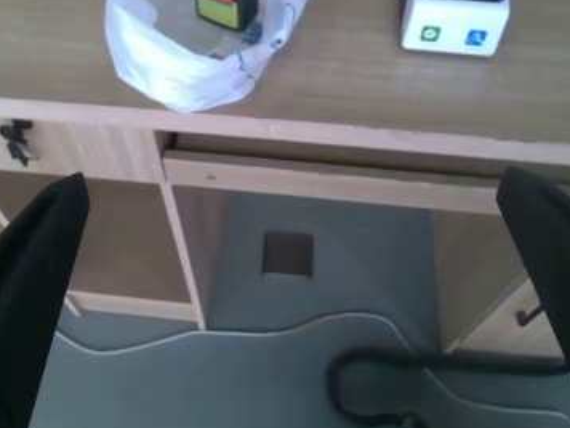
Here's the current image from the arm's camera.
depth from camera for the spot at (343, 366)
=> The spot at (343, 366) is at a depth of 1.109 m.
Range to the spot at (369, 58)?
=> The distance from the camera to the spot at (369, 58) is 0.560 m.
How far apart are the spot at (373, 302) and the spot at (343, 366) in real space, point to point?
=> The distance of the spot at (373, 302) from the spot at (343, 366) is about 0.162 m.
